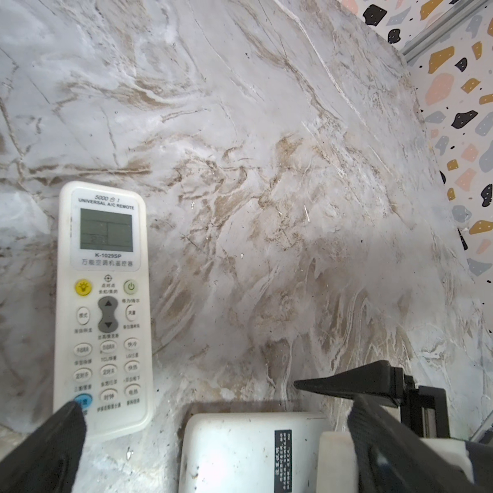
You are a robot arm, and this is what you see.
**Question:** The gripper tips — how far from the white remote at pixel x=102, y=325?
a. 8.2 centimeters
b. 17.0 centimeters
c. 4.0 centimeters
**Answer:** a

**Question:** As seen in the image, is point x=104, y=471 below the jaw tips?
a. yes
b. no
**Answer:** a

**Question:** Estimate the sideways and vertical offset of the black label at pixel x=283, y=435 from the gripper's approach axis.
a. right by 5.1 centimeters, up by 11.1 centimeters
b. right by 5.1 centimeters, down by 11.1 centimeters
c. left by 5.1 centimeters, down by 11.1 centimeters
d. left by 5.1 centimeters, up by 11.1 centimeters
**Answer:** b

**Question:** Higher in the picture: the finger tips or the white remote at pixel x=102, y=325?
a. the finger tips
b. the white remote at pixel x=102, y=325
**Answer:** b

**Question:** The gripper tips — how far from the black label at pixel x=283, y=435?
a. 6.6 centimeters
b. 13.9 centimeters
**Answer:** b

